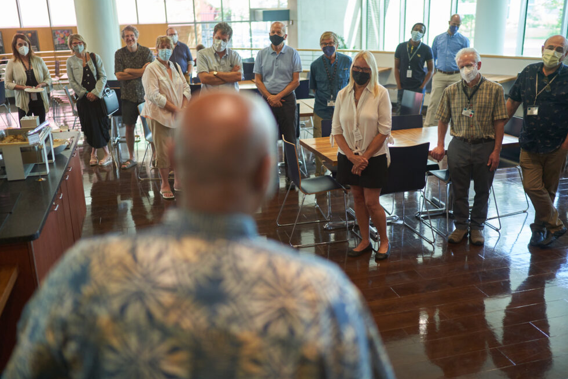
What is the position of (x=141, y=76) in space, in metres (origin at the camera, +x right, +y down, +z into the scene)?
(-1.81, -1.43, 6.48)

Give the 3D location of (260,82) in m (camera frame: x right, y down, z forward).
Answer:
(-0.27, -1.22, 5.82)

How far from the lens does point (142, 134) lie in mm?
9439

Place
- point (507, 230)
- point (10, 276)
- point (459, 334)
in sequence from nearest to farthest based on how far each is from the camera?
point (10, 276), point (459, 334), point (507, 230)

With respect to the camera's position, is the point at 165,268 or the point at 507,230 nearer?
the point at 165,268

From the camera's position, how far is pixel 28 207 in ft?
9.65

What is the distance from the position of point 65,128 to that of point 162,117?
0.95 m

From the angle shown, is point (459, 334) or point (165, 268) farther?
point (459, 334)

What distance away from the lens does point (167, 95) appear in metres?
5.31

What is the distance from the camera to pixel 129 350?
0.78 metres

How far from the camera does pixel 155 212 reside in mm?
5352

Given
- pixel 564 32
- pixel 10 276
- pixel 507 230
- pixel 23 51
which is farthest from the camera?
pixel 564 32

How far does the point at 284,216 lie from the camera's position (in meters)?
5.20

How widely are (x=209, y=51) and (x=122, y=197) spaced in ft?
6.34

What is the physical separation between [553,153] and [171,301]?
4.25m

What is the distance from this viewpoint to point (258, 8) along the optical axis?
1689 cm

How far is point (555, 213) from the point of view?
441cm

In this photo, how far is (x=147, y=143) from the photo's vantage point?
674 centimetres

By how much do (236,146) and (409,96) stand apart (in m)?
5.86

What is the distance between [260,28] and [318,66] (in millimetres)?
12272

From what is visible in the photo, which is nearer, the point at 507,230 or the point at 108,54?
the point at 507,230

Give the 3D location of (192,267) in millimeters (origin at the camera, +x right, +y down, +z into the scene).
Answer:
(-138, 117, 771)

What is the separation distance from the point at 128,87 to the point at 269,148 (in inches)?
239
